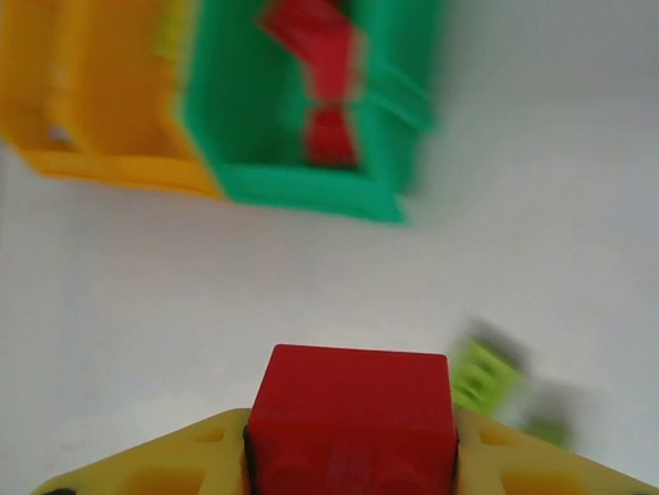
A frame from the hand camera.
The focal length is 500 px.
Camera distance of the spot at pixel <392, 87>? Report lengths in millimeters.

219

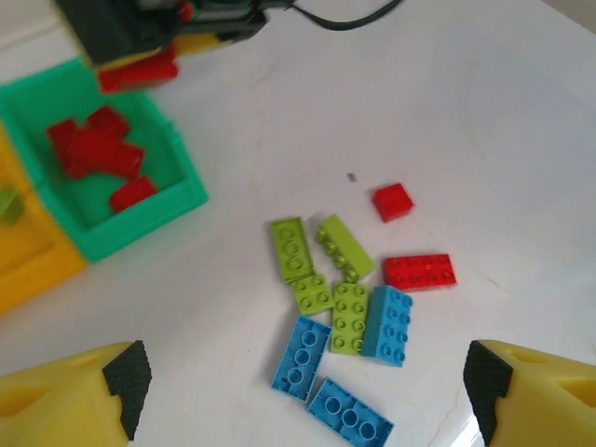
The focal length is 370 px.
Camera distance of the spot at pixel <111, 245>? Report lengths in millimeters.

321

